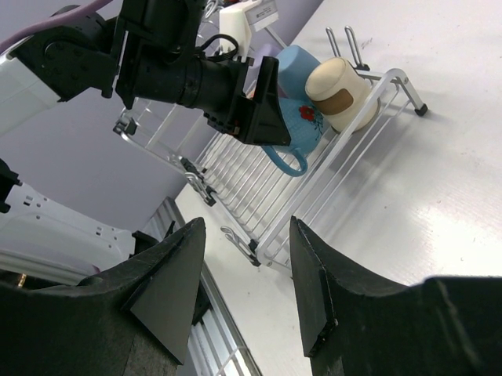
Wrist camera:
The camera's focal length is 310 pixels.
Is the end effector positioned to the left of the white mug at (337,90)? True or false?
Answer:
true
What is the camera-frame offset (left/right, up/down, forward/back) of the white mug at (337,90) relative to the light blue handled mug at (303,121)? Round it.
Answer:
1 inch right; 1 inch up; 2 inches back
